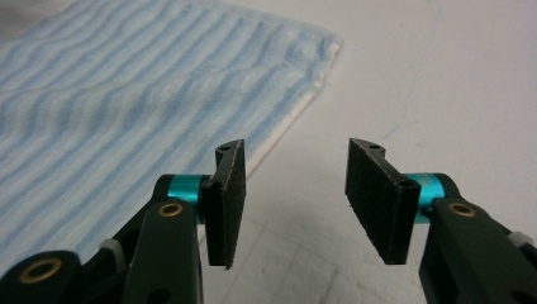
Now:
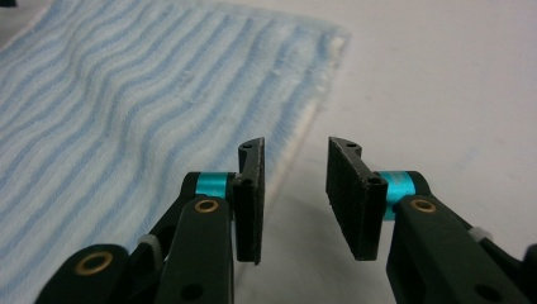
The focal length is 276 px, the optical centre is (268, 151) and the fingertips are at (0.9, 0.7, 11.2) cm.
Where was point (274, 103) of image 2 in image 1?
[279, 91]
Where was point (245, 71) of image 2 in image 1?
[258, 65]
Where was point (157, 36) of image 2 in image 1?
[179, 30]
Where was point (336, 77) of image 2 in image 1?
[331, 75]
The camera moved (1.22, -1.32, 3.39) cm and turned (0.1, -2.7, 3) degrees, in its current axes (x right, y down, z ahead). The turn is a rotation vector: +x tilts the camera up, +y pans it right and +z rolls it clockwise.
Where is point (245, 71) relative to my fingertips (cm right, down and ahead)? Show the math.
In image 1: (258, 65)
Lens distortion: small
Without the rotation = (258, 65) rotated by (-0.1, 2.7, -3) degrees = (267, 66)
Disparity in x = 267 - 245 = 22 px
Pixels from centre = 267 - 268 = -1 px
Depth = (focal length * move right - pixels from centre * move ahead) / disparity = (276 * 1.22 - (-1) * 3.39) / 22 = (336.72 - (-3.39)) / 22 = 340.11 / 22 = 15.5 cm
Right of the camera = (x - centre x) * depth / focal length = (245 - 268) * 15.5 / 276 = -1.3 cm
Down from the camera = (y - centre y) * depth / focal length = (71 - 151) * 15.5 / 276 = -4.5 cm
From the fingertips = (right, down, depth) - fingertips = (-1.3, -4.5, 15.5) - (0.9, 0.7, 11.2) = (-2.2, -5.2, 4.3) cm
Between the fingers? no
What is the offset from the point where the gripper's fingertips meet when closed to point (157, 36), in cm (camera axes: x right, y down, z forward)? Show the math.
In image 1: (179, 30)
Lens distortion: small
Without the rotation = (179, 30) rotated by (-0.1, 2.7, -3) degrees = (187, 37)
Disparity in x = 187 - 157 = 30 px
Pixels from centre = 187 - 268 = -81 px
Depth = (focal length * move right - pixels from centre * move ahead) / disparity = (276 * 1.22 - (-81) * 3.39) / 30 = (336.72 - (-274.59)) / 30 = 611.31 / 30 = 20.4 cm
Right of the camera = (x - centre x) * depth / focal length = (157 - 268) * 20.4 / 276 = -8.2 cm
Down from the camera = (y - centre y) * depth / focal length = (36 - 151) * 20.4 / 276 = -8.5 cm
From the fingertips = (right, down, depth) - fingertips = (-8.2, -8.5, 20.4) - (0.9, 0.7, 11.2) = (-9.1, -9.2, 9.2) cm
Between the fingers? no
